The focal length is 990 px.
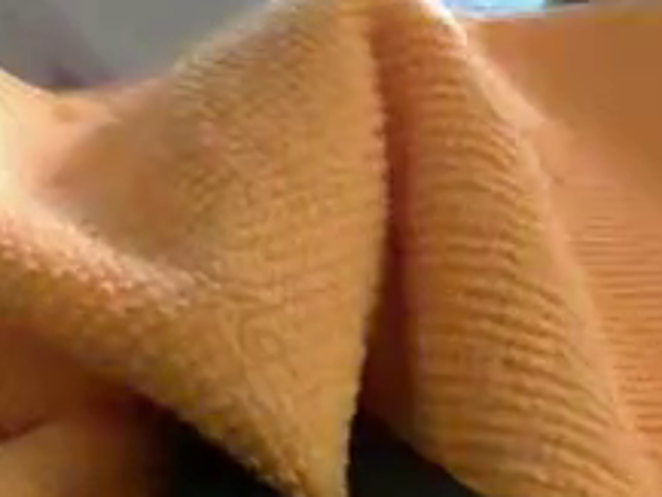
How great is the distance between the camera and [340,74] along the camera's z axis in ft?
0.373

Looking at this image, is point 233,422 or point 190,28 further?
point 190,28

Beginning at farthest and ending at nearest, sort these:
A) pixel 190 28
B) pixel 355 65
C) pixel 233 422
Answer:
pixel 190 28 → pixel 355 65 → pixel 233 422

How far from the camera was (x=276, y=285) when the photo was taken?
0.094 m

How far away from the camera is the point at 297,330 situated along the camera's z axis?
3.62 inches

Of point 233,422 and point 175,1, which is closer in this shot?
point 233,422

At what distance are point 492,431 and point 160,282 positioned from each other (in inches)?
1.39

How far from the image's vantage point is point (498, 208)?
0.354ft

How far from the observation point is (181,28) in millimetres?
232

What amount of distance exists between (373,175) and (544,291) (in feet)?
0.071

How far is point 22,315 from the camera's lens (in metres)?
0.098

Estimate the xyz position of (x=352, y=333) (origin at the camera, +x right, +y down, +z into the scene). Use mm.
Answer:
(2, 8, 97)

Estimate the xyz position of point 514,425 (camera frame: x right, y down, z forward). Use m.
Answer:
(0.017, 0.017, 0.097)

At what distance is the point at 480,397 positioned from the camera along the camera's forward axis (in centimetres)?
9.8

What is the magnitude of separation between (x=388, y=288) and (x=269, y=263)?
1.6cm

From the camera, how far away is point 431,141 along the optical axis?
11.1 centimetres

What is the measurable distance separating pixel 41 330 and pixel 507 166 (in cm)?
5.3

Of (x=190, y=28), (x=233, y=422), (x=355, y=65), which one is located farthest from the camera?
(x=190, y=28)

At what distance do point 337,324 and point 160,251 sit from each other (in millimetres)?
20

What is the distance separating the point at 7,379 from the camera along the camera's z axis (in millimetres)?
102

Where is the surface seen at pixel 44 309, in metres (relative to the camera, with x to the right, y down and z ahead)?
(-0.029, 0.006, 0.096)
